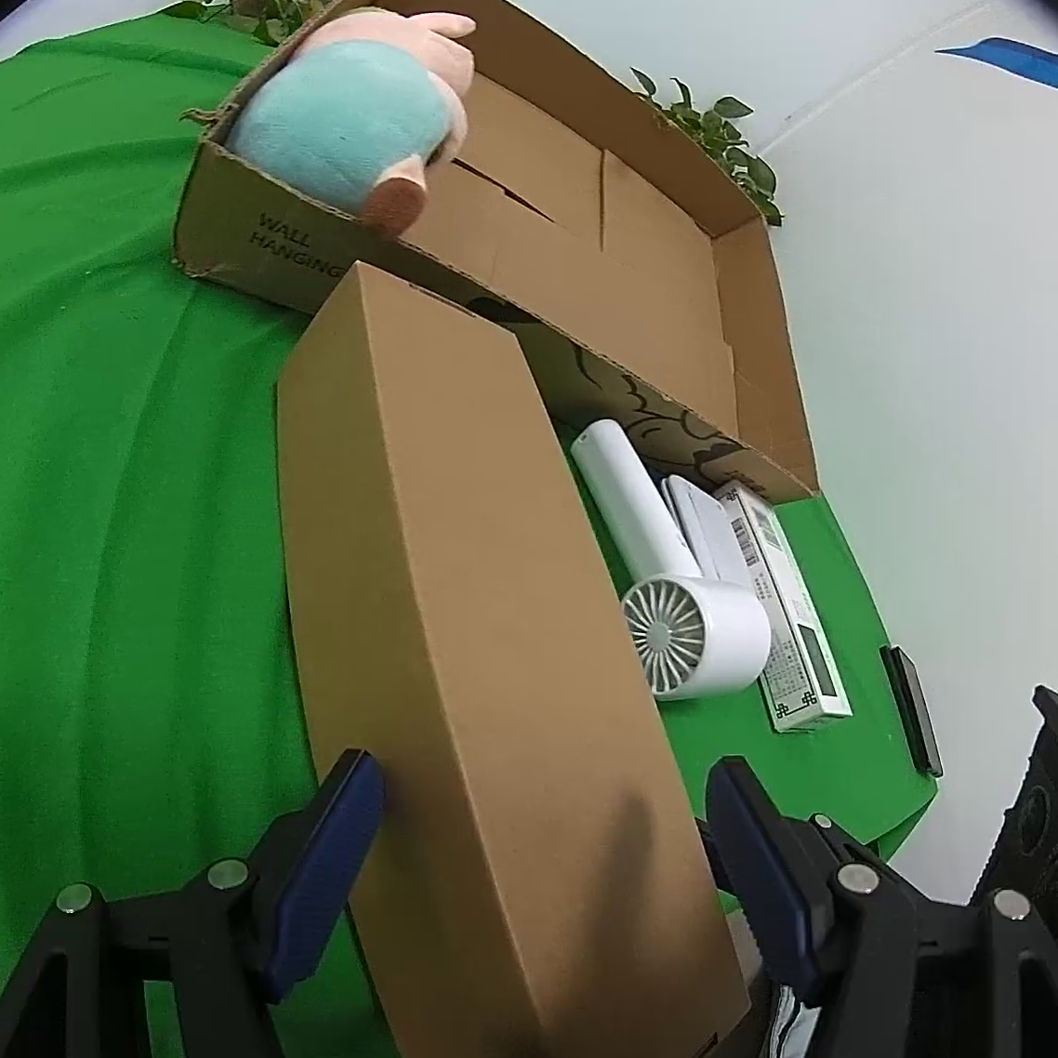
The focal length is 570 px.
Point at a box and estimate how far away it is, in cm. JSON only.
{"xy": [542, 927], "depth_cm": 9.5}
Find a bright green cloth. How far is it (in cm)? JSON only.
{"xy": [99, 474], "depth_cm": 13.1}
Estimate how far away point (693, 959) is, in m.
0.114
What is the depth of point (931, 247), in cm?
67.2
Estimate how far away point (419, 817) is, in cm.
10.9
